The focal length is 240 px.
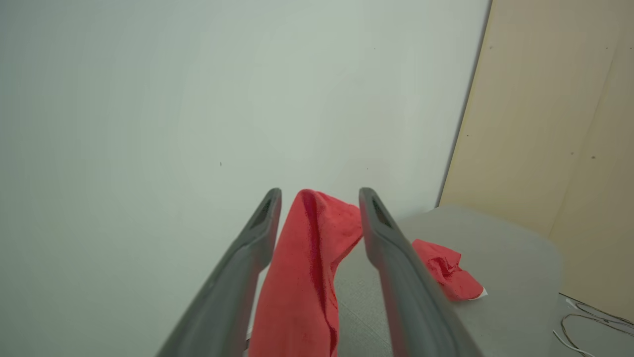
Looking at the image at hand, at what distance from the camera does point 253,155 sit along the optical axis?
0.562 meters

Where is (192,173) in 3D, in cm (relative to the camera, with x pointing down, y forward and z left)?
(0.2, 47.5, 24.3)

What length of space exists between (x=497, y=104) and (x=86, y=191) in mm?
1537

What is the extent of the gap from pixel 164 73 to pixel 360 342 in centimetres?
61.6

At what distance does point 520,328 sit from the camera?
1.601ft

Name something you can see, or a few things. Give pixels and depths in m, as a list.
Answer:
- beige panel (554, 124): 1.034 m

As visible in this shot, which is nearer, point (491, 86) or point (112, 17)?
point (112, 17)

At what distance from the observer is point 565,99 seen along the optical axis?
100.1 centimetres

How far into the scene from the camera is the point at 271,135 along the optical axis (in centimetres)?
58.0

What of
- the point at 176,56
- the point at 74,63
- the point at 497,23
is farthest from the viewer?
the point at 497,23

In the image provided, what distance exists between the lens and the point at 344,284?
57.0 centimetres

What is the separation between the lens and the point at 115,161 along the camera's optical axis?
1.255ft

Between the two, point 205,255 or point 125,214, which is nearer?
point 125,214

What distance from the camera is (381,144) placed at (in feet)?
2.954

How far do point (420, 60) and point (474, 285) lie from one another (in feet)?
2.562

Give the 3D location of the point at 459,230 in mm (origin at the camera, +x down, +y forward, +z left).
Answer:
(216, 889, -537)

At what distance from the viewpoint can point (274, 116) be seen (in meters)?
0.572

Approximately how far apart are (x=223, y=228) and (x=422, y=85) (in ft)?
2.952
